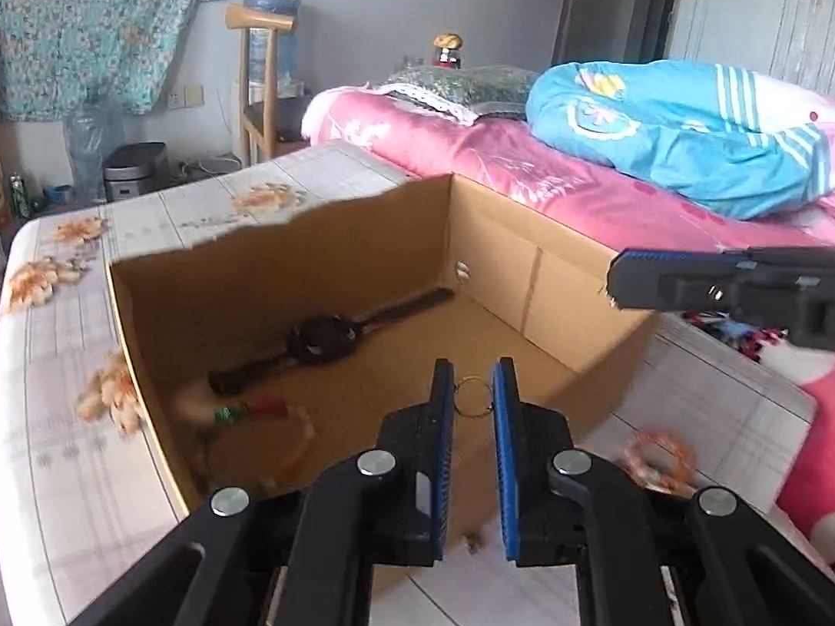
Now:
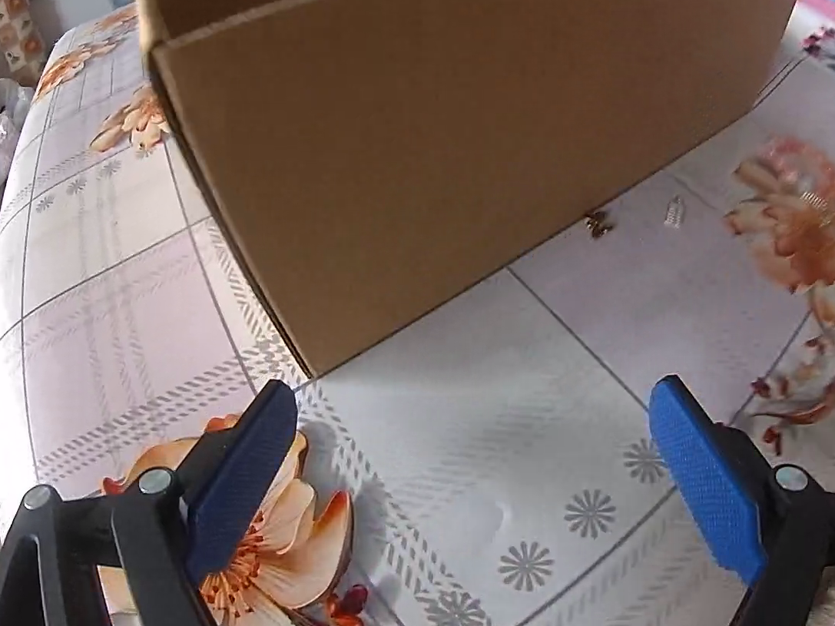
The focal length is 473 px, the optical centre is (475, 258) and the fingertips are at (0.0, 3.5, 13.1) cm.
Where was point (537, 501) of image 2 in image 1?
out of view
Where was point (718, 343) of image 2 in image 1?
[559, 621]
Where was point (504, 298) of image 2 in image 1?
[408, 599]
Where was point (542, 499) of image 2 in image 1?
out of view
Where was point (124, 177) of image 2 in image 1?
[112, 457]
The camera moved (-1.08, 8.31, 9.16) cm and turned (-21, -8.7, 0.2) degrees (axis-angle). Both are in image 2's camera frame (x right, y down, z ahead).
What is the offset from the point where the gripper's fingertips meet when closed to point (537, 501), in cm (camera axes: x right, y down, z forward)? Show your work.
Match in image 1: out of view, so can't triangulate
Depth ≈ 12.4 cm
Right of the camera ≈ 1.8 cm
Down from the camera ≈ 7.1 cm
Offset = (right, down, depth) − fingertips = (1.8, 7.1, 12.4) − (0.0, 3.5, 13.1) = (1.8, 3.6, -0.7) cm
Would the fingertips close on that exact spot? no
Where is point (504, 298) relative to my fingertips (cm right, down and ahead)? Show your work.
Match in image 1: (408, 599)
Lens distortion: too large to triangulate
Depth ≈ 16.8 cm
Right of the camera = (x − centre x) × depth ÷ focal length = (504 − 475) × 16.8 ÷ 473 = 1.0 cm
Down from the camera = (y − centre y) × depth ÷ focal length = (298 − 258) × 16.8 ÷ 473 = 1.4 cm
Offset = (right, down, depth) − fingertips = (1.0, 1.4, 16.8) − (0.0, 3.5, 13.1) = (1.0, -2.1, 3.7) cm
Would the fingertips close on that exact spot? no
